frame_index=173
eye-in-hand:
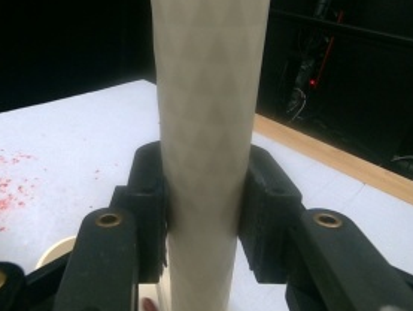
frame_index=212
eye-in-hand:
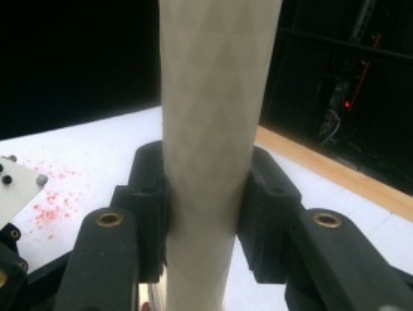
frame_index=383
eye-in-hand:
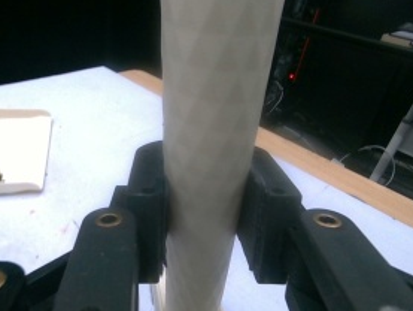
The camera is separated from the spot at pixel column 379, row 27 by 169.3 cm.
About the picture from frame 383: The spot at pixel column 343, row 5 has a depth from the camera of 180.5 cm.
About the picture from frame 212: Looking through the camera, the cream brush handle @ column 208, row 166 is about 8.0 cm away.
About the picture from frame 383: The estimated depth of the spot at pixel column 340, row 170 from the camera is 51.1 cm.
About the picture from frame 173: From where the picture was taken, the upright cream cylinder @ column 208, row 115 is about 7.4 cm away.
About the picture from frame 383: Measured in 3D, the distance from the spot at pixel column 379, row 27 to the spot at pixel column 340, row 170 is 149.4 cm.
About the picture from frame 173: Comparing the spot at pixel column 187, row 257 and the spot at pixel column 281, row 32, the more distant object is the spot at pixel column 281, row 32.
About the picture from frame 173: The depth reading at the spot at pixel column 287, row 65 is 166.9 cm.
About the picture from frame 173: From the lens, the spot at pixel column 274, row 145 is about 44.2 cm away.
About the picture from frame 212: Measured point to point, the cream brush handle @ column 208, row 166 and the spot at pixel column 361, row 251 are 3.6 cm apart.
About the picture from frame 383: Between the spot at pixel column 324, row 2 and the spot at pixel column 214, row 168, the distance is 203.4 cm.
